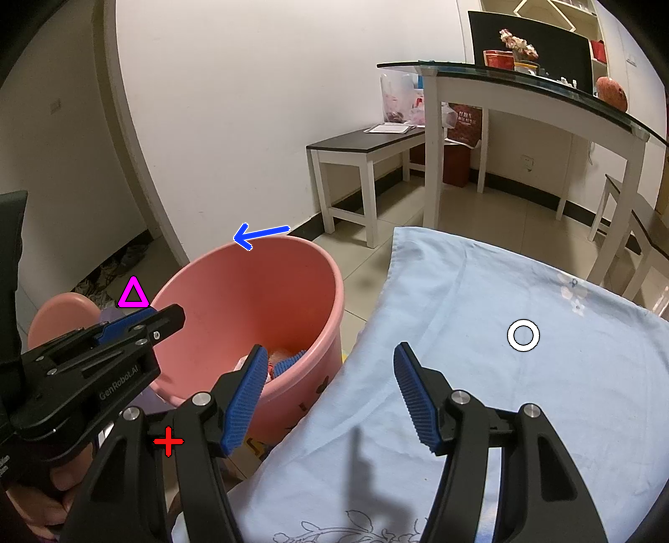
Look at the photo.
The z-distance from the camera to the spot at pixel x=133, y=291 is one hundred eighteen centimetres.
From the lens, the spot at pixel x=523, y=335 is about nineteen centimetres away.
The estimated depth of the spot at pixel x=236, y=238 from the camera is ninety-two centimetres.
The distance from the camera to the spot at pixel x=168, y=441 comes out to six centimetres.
